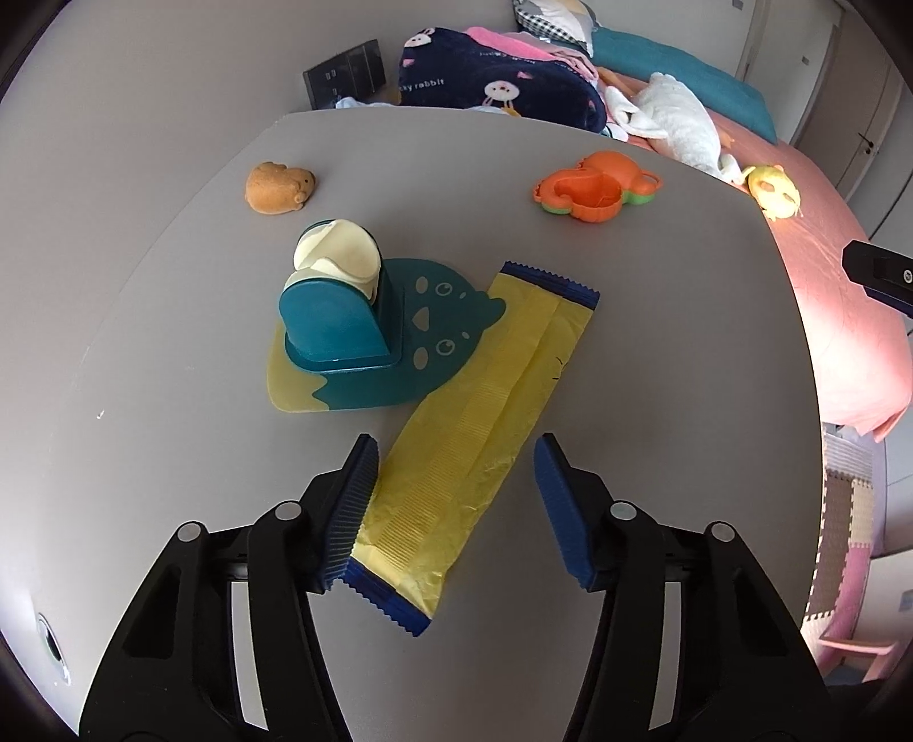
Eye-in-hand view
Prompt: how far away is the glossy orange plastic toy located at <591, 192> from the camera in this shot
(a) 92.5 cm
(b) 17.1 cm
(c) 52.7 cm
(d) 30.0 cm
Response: (b) 17.1 cm

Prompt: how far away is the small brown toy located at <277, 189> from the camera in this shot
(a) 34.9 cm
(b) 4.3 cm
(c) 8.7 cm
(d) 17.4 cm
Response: (d) 17.4 cm

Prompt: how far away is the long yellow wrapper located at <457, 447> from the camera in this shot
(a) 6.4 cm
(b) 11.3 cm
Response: (b) 11.3 cm

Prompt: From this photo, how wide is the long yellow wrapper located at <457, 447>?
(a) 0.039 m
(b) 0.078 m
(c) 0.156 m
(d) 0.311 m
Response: (a) 0.039 m

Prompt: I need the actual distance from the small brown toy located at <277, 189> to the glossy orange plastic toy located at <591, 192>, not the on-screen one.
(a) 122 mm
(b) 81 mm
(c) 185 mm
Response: (c) 185 mm

